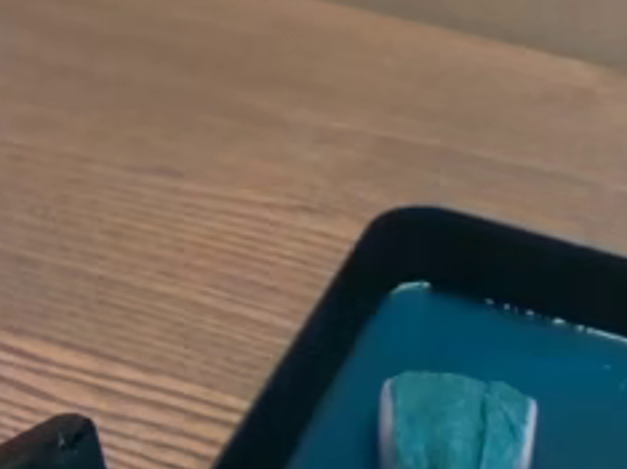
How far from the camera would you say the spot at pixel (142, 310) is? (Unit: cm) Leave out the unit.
36.7

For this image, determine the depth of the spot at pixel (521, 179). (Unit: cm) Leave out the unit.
45.6

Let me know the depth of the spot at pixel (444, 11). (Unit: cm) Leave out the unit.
62.8

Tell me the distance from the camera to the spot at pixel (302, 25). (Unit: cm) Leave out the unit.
60.3

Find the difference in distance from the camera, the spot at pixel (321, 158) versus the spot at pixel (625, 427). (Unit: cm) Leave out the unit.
15.5

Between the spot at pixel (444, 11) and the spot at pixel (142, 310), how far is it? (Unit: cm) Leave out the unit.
36.1

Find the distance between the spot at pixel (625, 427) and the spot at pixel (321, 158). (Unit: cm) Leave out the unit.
22.0

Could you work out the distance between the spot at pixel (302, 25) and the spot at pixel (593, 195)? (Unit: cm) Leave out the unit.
25.3

